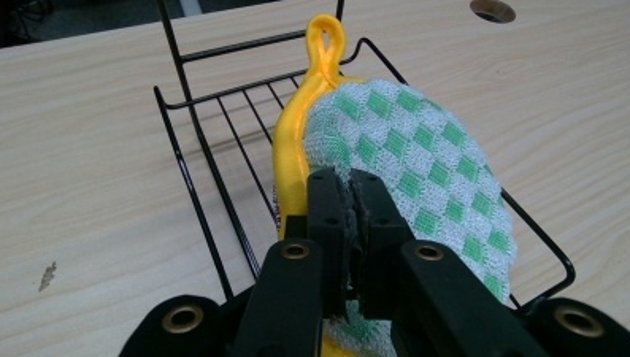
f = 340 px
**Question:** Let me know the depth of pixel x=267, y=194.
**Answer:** 226 mm

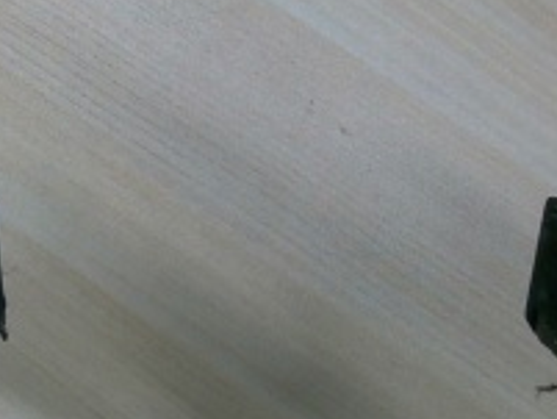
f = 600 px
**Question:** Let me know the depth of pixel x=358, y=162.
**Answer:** 148 mm

